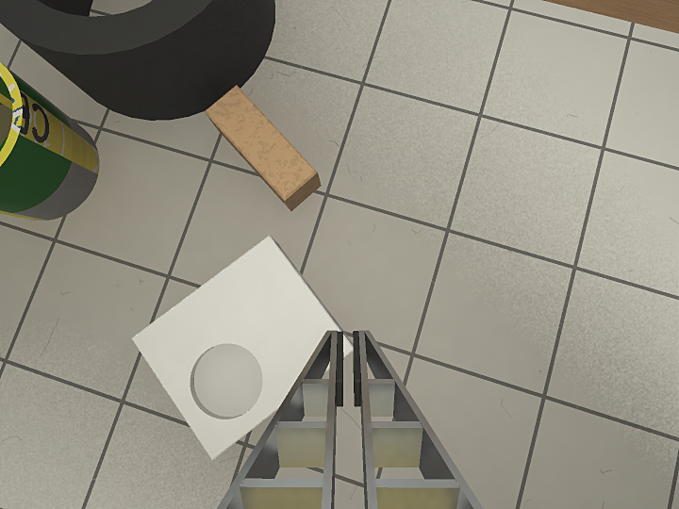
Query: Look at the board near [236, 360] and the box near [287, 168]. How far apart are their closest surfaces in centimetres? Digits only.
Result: 1.5
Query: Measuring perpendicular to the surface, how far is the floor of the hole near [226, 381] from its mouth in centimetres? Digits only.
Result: 0.4
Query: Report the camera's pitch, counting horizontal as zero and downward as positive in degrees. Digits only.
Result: 82
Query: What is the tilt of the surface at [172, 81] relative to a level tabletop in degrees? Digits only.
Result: 90
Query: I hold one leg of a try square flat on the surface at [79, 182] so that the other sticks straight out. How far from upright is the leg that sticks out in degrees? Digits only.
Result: 86
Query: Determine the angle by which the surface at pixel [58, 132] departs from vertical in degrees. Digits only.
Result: 4
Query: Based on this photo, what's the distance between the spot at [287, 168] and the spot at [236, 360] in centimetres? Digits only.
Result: 7.7
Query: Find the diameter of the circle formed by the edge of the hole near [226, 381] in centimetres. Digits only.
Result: 2.7
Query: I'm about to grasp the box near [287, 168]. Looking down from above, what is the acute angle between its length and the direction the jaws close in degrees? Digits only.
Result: 49
